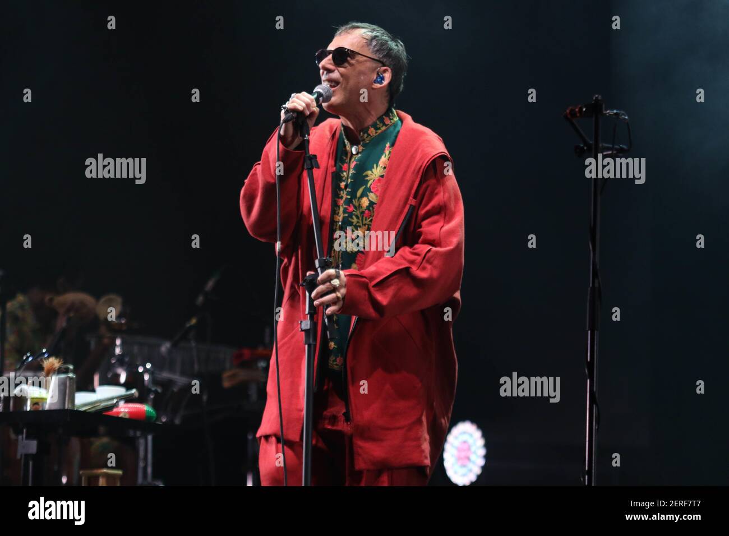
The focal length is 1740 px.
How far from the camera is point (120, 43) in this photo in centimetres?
989

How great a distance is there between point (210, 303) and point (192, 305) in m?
0.50

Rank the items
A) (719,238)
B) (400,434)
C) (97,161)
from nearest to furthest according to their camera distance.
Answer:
(400,434) < (719,238) < (97,161)

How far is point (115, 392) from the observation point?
6.86 metres

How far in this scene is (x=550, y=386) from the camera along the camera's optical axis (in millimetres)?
9586

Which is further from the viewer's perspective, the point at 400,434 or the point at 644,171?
the point at 644,171

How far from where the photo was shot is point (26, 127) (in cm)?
1011

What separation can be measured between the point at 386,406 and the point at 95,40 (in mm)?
5732

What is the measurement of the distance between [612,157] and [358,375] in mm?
2058

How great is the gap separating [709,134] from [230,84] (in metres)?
2.84

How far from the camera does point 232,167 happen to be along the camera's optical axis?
1041 centimetres

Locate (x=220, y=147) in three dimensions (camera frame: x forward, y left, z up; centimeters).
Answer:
(1029, 85, 71)

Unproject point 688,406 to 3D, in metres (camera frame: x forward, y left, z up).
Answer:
(8.84, -1.65, -0.70)

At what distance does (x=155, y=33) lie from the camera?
9.55 meters

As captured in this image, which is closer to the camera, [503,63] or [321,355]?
[321,355]

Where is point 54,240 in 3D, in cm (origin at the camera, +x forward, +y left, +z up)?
(1070, 191, 17)

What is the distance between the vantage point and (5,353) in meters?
10.2

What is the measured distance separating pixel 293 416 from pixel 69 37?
5.60 meters

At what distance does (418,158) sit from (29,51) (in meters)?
5.54

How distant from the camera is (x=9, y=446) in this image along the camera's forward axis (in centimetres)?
880

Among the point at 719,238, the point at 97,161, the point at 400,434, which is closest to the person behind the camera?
the point at 400,434

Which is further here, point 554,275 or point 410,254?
point 554,275

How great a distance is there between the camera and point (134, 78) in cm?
997
